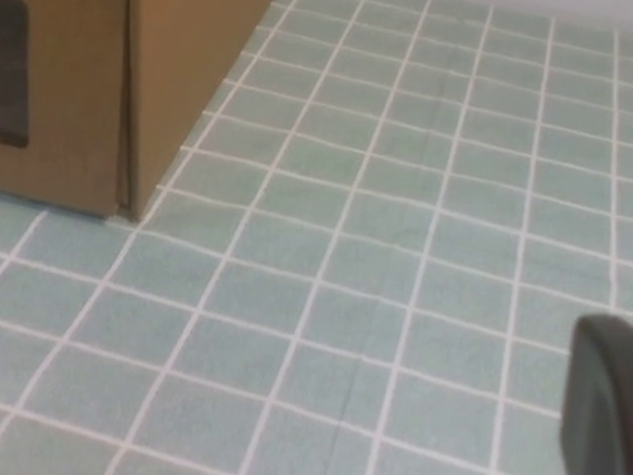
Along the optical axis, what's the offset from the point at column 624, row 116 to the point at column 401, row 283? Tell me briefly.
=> -18.9 cm.
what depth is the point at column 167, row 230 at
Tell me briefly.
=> Close to 50.6 cm.
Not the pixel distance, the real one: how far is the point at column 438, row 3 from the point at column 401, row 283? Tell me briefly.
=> approx 39.4 cm
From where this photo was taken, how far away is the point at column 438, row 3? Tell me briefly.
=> 80.8 cm or so.
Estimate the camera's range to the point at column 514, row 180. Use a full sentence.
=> The camera is 59.6 cm from the point at column 514, row 180.
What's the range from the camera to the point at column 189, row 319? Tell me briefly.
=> Roughly 45.4 cm.
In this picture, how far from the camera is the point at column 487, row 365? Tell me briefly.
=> Estimated at 45.9 cm.
